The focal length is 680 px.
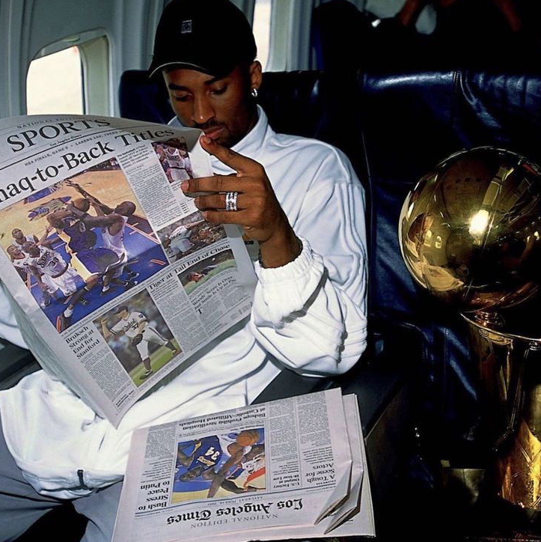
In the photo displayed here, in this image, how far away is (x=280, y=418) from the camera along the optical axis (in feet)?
3.72

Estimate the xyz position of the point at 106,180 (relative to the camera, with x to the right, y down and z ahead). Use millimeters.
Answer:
(-260, -143, 1073)

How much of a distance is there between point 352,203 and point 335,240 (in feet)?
0.37

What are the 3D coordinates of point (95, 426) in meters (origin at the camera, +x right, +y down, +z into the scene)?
(-0.33, 0.29, 1.28)

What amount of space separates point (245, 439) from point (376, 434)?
0.23 metres

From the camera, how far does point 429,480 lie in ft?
5.21

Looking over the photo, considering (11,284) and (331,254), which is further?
(331,254)

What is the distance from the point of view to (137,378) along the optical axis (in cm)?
116

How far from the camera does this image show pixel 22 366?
1476 mm

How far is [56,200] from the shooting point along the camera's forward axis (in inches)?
40.5

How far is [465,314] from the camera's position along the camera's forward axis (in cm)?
107

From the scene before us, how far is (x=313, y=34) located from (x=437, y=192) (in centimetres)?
276

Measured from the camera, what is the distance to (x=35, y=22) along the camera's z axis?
176 cm

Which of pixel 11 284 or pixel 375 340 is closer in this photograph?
pixel 11 284

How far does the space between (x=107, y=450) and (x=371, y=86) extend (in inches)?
35.5

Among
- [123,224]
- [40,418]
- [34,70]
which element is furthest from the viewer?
[34,70]

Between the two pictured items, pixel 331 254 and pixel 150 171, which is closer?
pixel 150 171

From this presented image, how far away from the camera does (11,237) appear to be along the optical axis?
3.25 ft

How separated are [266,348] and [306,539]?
15.9 inches

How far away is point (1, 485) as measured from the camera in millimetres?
1321

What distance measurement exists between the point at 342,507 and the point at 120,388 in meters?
0.42

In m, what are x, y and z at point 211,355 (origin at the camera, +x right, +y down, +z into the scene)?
(-0.12, 0.17, 1.37)

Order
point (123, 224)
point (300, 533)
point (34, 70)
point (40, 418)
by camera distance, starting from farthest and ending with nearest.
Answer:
point (34, 70)
point (40, 418)
point (123, 224)
point (300, 533)
